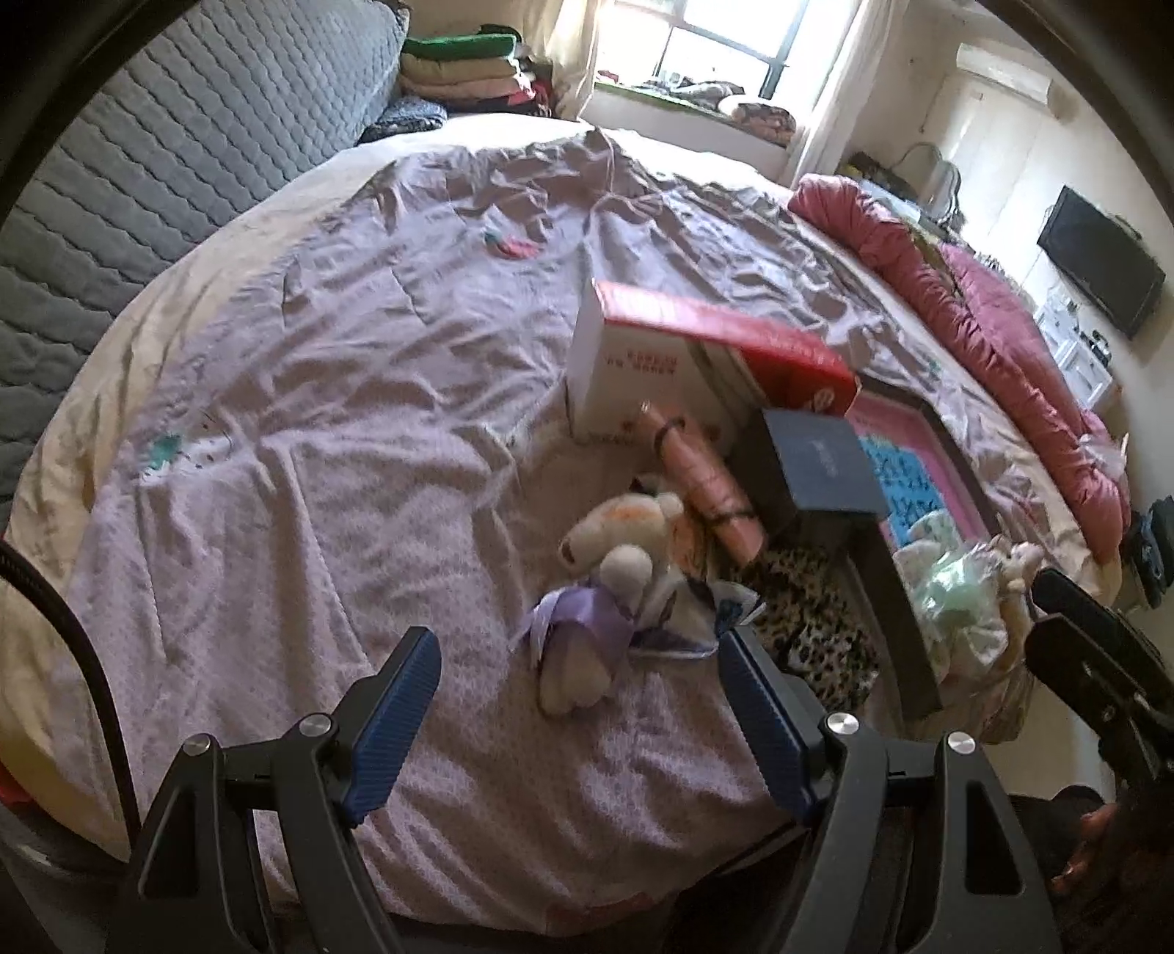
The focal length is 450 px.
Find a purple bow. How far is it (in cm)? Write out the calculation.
Location: (594, 614)
Endpoints: (529, 624), (634, 633)
Span in the image = √((634 − 529)² + (633 − 624)²) = 105 px
Physical span ≈ 3.9 cm
Depth = focal length × physical span ÷ span in the image = 450 × 3.9 ÷ 105 = 16.7 cm
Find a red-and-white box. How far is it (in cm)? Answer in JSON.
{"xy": [660, 352], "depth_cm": 22.7}
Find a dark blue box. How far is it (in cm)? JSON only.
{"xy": [821, 461], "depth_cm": 22.6}
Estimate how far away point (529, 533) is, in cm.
22.1
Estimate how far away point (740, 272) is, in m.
0.520
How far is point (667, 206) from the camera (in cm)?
54.7
